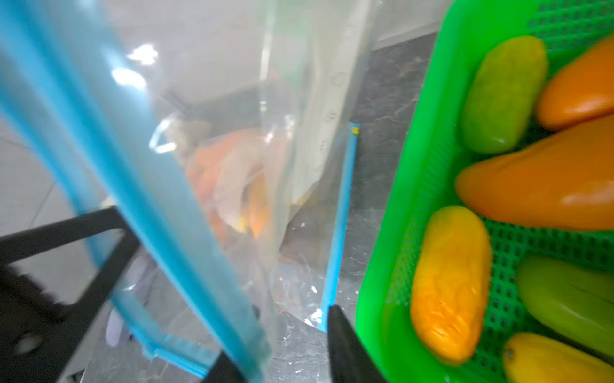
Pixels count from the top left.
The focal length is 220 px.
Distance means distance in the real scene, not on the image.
(1) Any idea how far the point at <489, 26> is from the point at <376, 303>?
Solution: 26.6 cm
(2) How far is it from the point at <120, 272> over to the point at <479, 109>?
Solution: 30.5 cm
(3) Guess how far the point at <511, 242> is from the lens.
Solution: 19.5 cm
(4) Which one is more in the foreground, the point at <367, 240> or the point at <479, 109>?
Solution: The point at <479, 109>
(5) What's the spatial distance between the point at <367, 240> and the point at <436, 230>?
Solution: 8.6 cm
(6) If I'm looking through this camera, how far away is the point at <120, 272>?
Solution: 11.0 cm
(7) What's the front-to-back distance from the point at <376, 303> to the point at <436, 230>, relative to the camera?
Solution: 3.0 cm
